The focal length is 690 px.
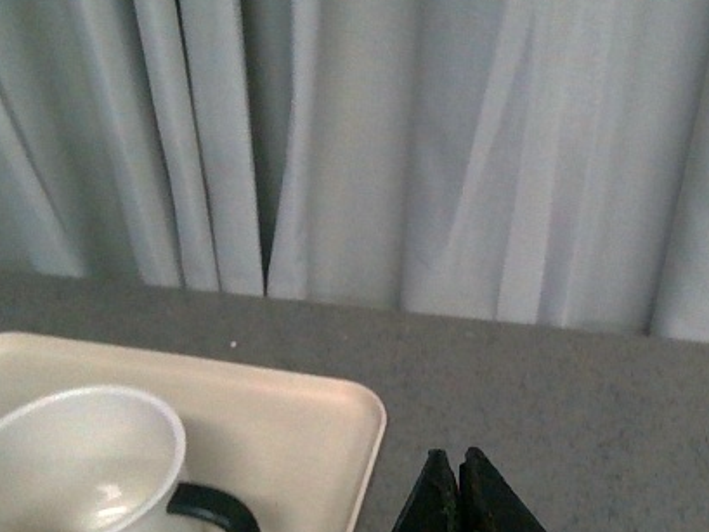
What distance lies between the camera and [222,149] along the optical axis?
0.489 m

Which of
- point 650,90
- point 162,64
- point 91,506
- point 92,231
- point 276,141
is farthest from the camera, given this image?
point 92,231

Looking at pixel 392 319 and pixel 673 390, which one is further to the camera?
pixel 392 319

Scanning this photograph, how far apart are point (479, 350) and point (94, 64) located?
0.326m

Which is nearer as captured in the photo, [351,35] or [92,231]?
[351,35]

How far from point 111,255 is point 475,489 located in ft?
1.831

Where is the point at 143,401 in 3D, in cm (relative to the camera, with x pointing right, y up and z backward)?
(-10.0, -6.5, -33.2)

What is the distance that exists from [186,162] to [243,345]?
13.7 centimetres

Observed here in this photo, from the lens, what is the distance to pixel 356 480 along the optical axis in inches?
15.51

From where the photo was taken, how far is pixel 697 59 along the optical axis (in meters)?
0.406

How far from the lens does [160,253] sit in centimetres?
56.3

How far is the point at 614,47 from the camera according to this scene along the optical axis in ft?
1.332

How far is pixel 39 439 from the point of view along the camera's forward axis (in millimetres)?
332

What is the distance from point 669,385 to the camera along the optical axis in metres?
0.456

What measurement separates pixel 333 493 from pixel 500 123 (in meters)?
0.240

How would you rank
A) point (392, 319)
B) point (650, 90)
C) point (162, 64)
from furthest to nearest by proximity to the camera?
point (392, 319) → point (162, 64) → point (650, 90)

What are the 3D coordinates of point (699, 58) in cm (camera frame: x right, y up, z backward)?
(20.5, 12.4, -40.5)

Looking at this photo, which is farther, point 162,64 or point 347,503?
point 162,64

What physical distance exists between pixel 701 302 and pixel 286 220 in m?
0.302

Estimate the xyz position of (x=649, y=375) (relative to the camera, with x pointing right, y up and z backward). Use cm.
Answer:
(20.6, -7.6, -46.6)

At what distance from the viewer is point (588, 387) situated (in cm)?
45.8

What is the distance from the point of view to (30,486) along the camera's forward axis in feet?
1.096

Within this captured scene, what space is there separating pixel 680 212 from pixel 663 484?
18.1 cm
